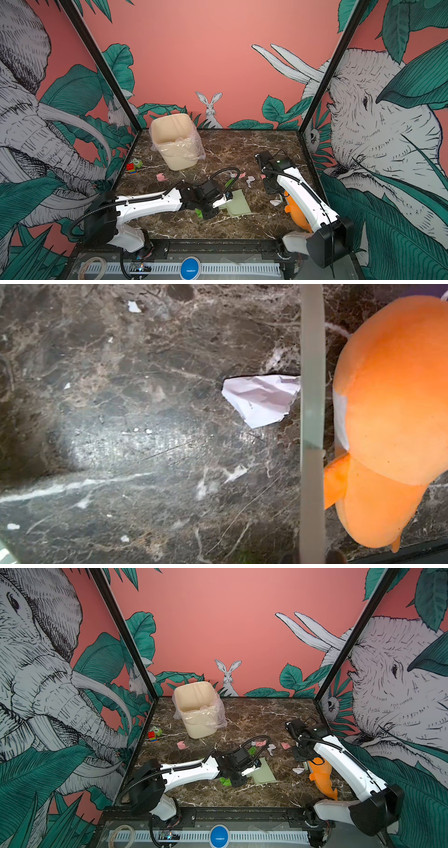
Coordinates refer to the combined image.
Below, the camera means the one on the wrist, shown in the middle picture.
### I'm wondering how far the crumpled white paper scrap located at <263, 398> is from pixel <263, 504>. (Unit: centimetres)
9.2 cm.

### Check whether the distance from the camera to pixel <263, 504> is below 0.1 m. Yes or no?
No.

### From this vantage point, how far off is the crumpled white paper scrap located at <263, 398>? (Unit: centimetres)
23.5 cm.

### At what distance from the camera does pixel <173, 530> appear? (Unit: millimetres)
277 mm.

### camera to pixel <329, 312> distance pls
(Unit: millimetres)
224 mm.

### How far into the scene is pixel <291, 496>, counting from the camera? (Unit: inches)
11.0 in.

